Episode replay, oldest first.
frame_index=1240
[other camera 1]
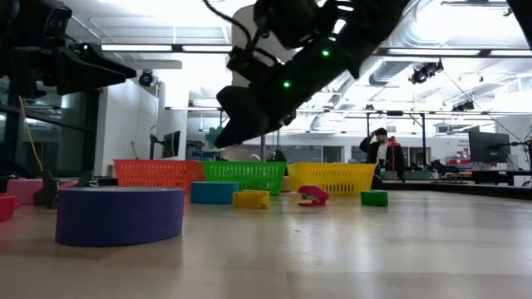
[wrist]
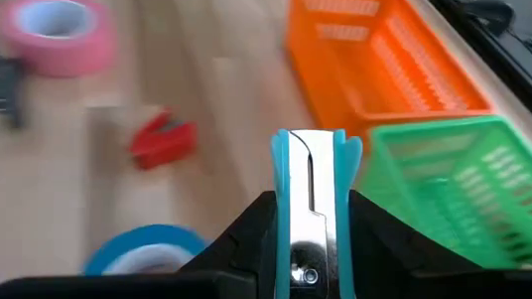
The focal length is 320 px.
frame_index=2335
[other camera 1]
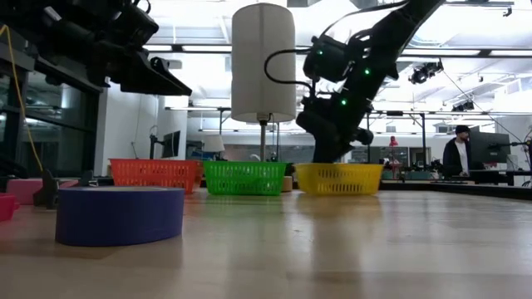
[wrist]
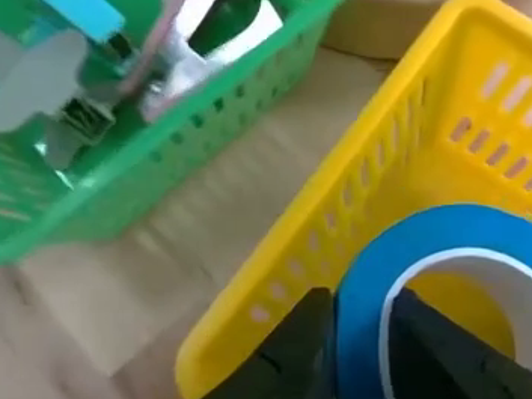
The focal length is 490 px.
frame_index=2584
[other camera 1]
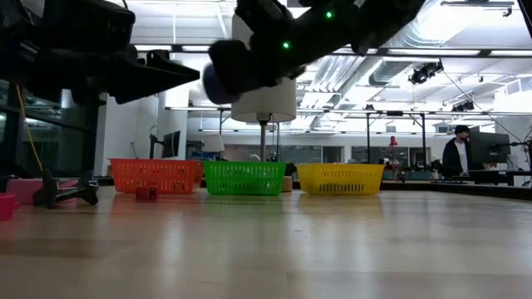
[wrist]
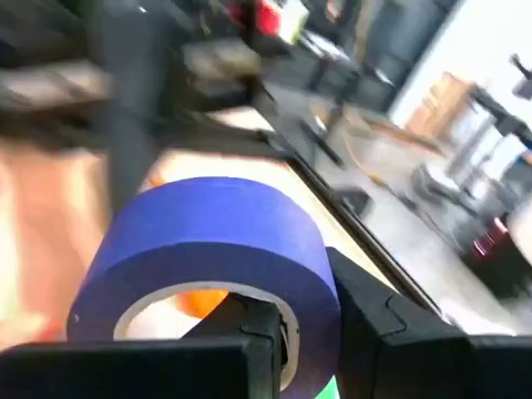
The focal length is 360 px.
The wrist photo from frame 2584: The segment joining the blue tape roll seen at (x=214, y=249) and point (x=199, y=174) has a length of forty centimetres.
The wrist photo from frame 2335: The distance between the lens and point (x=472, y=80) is thirteen centimetres.
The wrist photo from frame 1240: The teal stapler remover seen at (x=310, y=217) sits nine centimetres from the camera.
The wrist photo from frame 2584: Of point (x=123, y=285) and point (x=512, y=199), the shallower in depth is point (x=123, y=285).
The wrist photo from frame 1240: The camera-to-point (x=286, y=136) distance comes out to ten centimetres.
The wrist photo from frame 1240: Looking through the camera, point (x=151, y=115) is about twenty-two centimetres away.
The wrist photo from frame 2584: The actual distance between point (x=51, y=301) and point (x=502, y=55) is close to four hundred sixty-nine centimetres.
